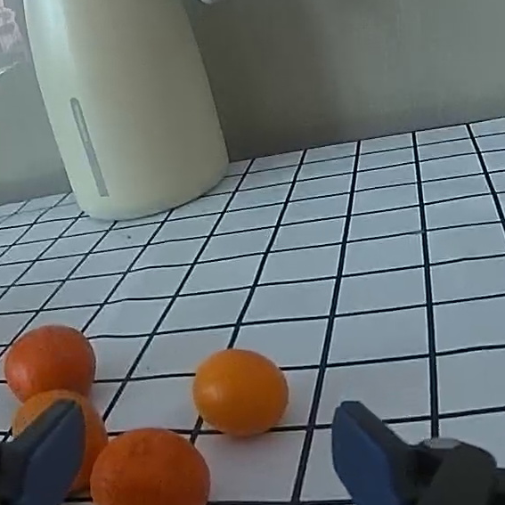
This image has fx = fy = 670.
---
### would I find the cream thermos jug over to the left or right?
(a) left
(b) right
(a) left

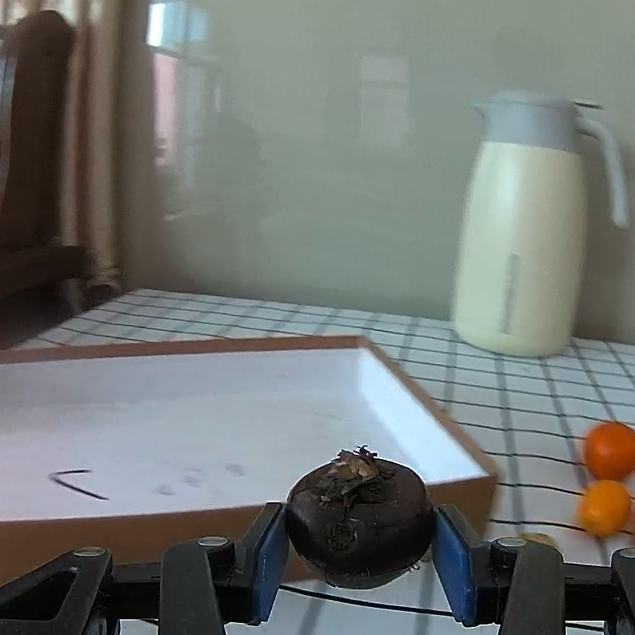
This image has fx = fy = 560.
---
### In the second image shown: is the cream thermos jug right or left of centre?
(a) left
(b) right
(b) right

